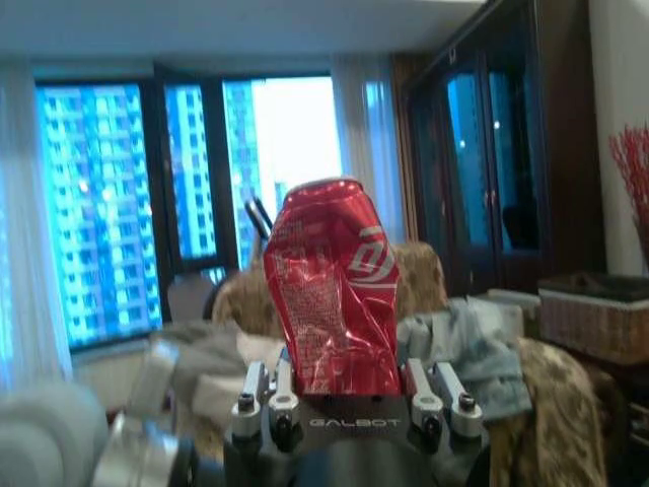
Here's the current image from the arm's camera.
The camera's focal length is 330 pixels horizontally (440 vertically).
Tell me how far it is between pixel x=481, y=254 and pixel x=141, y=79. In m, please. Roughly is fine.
3.0 m.
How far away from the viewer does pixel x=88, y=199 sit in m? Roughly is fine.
2.7 m.
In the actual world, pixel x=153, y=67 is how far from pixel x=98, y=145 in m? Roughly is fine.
0.7 m.
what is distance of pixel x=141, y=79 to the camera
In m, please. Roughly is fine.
2.8 m.
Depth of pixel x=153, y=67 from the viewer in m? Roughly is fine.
2.8 m.
